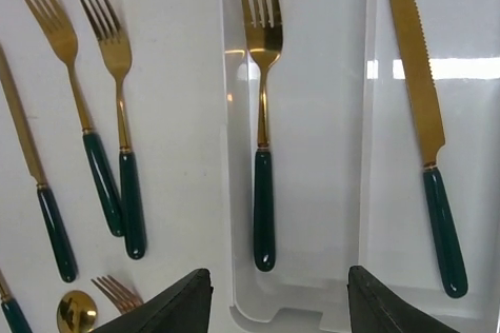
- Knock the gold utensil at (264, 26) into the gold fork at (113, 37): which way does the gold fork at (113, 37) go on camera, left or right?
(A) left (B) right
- (A)
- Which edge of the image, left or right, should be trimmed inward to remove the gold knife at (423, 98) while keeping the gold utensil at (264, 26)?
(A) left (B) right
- (B)
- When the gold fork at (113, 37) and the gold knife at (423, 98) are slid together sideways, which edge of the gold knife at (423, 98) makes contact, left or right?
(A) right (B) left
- (B)
